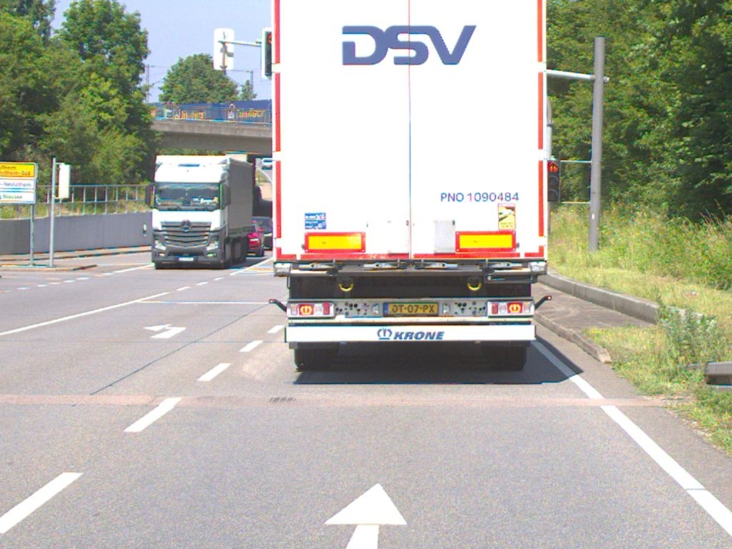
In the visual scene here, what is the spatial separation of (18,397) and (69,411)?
57.0 inches

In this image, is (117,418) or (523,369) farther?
(523,369)

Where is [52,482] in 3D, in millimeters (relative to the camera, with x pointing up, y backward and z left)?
(-1192, -14372, 1803)

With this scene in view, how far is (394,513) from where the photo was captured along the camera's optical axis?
13.0 m

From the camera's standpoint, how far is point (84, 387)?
22577 millimetres

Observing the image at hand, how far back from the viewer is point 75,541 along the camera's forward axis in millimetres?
11819

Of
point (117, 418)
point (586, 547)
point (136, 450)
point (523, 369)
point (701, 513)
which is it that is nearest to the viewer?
point (586, 547)

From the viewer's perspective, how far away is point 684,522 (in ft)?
41.4

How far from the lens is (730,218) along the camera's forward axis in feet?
171

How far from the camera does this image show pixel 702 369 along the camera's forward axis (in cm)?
2360

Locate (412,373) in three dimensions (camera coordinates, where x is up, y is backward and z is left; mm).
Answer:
(-996, -25153, -473)

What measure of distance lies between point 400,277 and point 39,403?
6388 mm

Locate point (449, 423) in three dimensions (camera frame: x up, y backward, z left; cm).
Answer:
(-112, -1869, -64)

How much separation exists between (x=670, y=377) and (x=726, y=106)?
28.7 meters

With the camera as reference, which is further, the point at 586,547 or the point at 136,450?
the point at 136,450

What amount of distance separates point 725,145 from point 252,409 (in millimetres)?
31981

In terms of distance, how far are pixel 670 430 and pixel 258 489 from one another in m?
4.92

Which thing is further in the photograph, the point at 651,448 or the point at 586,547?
the point at 651,448

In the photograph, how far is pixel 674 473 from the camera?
15.0 metres

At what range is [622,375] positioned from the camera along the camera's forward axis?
25.1 meters

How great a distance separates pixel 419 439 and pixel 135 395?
15.7ft

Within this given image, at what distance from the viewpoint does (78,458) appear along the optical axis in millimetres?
15933

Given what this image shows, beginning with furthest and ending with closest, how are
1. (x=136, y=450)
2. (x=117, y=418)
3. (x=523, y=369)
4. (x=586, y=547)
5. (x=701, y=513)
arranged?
(x=523, y=369), (x=117, y=418), (x=136, y=450), (x=701, y=513), (x=586, y=547)
